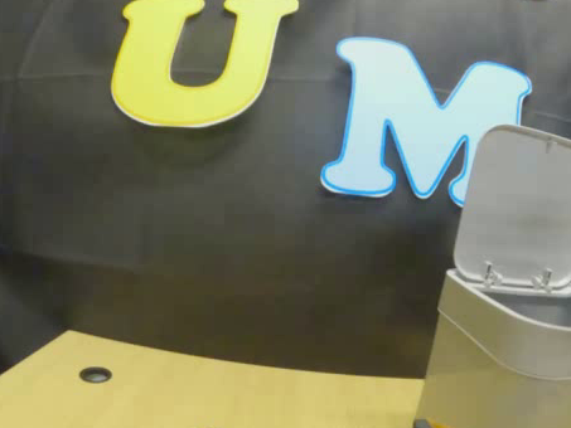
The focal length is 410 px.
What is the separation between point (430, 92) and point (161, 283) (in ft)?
2.151

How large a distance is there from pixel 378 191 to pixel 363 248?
0.397 feet

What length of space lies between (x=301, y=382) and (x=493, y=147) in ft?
1.817

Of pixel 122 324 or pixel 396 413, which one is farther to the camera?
pixel 122 324

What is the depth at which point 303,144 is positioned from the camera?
71.6 centimetres

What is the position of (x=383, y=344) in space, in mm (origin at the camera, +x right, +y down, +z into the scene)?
(192, 289, 733)

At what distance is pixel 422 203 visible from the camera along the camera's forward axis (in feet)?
2.354

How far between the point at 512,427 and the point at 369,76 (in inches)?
26.33

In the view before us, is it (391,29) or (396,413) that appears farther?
(391,29)

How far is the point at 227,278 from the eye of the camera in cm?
72.9

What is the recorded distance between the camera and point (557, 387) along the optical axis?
0.247 meters

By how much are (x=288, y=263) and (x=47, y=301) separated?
20.74 inches

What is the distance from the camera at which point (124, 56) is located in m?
0.703

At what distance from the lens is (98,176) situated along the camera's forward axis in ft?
2.356

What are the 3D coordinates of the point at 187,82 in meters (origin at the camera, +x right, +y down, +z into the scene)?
(-0.187, -0.285, 0.713)

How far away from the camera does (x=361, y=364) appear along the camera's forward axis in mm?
737

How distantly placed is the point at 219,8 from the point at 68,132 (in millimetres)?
407

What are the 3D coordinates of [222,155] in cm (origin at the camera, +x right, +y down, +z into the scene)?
(-11.4, -12.1, 71.7)

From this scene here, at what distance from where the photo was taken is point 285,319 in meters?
0.733

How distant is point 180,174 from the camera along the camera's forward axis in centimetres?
71.9
